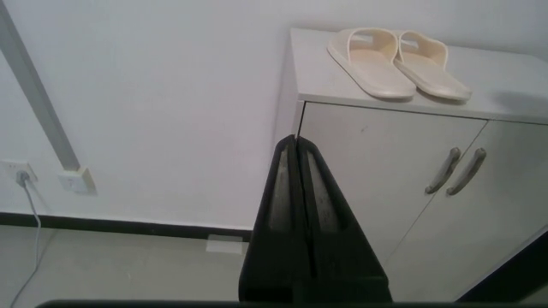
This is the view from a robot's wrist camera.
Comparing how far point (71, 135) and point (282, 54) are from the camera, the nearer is point (282, 54).
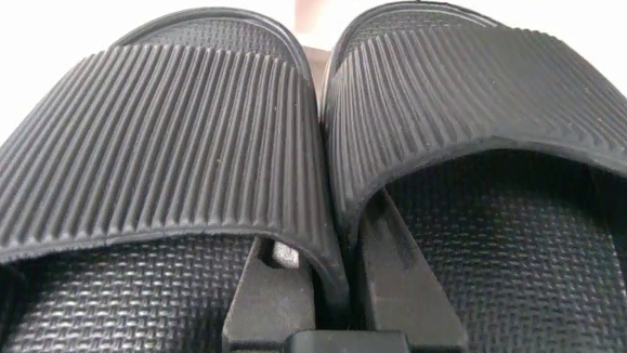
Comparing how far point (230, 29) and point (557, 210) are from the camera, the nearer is point (557, 210).
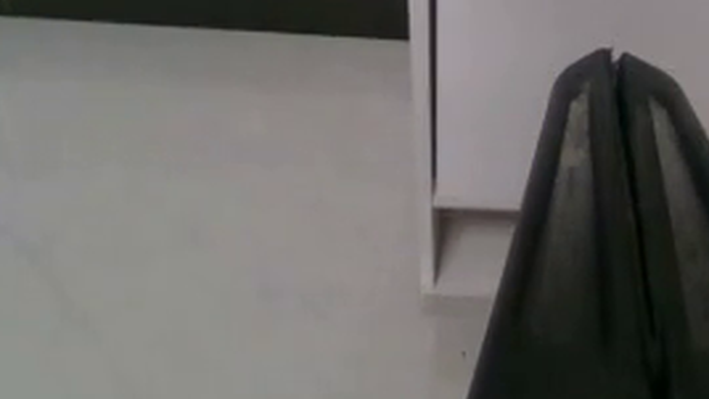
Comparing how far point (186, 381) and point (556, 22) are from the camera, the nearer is point (556, 22).
